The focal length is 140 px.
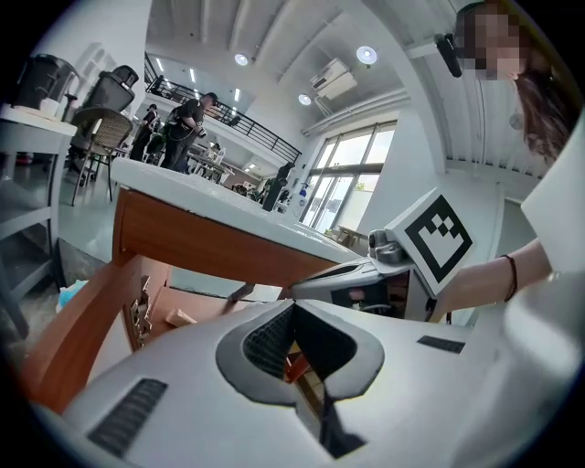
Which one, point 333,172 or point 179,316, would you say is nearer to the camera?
point 179,316

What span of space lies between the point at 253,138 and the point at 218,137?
57.18 inches

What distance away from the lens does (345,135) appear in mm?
4383

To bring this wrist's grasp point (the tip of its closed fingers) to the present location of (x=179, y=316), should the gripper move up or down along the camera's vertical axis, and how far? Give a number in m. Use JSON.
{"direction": "down", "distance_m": 0.163}

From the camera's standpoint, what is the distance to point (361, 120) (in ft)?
11.462

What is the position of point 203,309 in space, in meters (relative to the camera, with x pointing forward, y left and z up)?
(0.342, 0.274, -0.235)

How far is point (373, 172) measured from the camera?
3059 millimetres

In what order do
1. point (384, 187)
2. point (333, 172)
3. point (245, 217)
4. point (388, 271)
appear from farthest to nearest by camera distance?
point (333, 172) → point (384, 187) → point (245, 217) → point (388, 271)

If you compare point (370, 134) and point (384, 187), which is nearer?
point (384, 187)

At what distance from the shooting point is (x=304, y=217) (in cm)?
484.1

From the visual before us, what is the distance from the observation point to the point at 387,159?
8.329 feet

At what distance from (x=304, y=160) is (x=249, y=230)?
630.0 centimetres

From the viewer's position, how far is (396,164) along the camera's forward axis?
233.5cm

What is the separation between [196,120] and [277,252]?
2.210 metres

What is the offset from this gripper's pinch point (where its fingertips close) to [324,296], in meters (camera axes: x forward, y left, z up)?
(0.018, -0.022, -0.011)

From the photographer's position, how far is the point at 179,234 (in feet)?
0.424

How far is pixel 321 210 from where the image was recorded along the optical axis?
4310 mm

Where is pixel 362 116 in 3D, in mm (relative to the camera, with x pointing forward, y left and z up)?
(3434, -2208, 3732)

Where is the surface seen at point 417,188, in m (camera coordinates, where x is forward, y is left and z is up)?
(1.915, -2.181, 0.762)

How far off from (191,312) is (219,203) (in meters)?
0.374

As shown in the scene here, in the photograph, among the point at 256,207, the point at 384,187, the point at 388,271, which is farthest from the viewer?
the point at 384,187

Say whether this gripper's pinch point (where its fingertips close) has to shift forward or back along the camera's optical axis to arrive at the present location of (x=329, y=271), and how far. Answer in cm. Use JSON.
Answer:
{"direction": "forward", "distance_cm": 5.5}

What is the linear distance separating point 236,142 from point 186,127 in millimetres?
4242

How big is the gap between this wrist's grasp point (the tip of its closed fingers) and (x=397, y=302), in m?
0.086

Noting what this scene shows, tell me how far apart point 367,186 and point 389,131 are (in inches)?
75.68

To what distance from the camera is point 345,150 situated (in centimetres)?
420.7

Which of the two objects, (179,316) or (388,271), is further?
(179,316)
